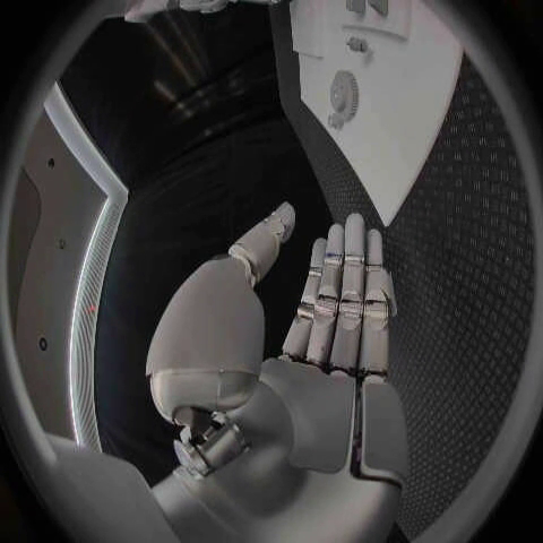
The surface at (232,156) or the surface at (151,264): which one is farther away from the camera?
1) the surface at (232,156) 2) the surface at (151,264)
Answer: 1
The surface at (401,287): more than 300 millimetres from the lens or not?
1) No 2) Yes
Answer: 1
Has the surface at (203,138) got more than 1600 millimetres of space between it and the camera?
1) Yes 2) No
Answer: 2
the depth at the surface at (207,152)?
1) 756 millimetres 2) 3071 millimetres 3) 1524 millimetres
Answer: 1
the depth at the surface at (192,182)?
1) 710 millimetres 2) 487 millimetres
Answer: 1
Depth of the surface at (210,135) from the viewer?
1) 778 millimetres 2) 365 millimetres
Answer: 1
